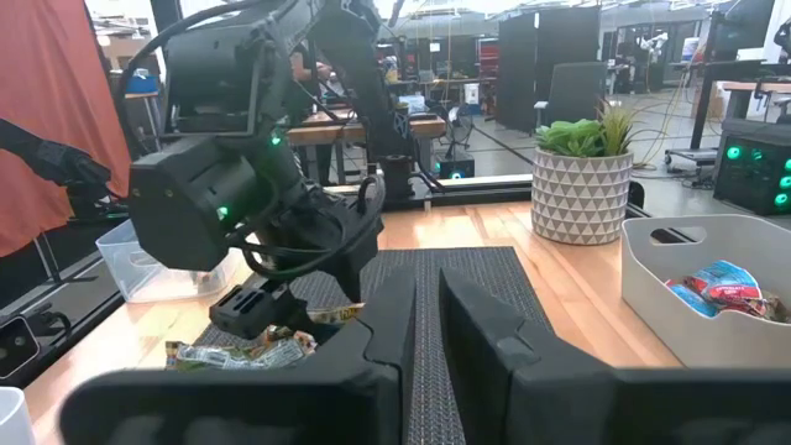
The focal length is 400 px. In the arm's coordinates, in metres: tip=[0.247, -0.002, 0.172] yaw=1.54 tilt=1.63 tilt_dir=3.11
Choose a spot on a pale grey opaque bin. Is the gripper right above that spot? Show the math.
Pale grey opaque bin: pixel (732, 340)
Going straight down, the gripper lands: below the picture
Error right in the picture ≈ 0.219 m
Error up in the picture ≈ 0.141 m
Picture right, in the arm's axes = (cos(yaw), sin(yaw)) = (cos(1.54), sin(1.54)) = (0.031, 1.000)
Picture up, in the arm's axes = (-sin(yaw), cos(yaw)) = (-1.000, 0.031)
Move = error right × picture right + error up × picture up = 0.219 × (0.031, 1.000) + 0.141 × (-1.000, 0.031) = (-0.134, 0.223) m
Goal = tip + move = (0.247, -0.002) + (-0.134, 0.223) = (0.113, 0.221) m
Distance to move = √((-0.134)² + 0.223²) = 0.260 m
Lined up (within 0.02 m)? 0.260 ≥ 0.02, so no
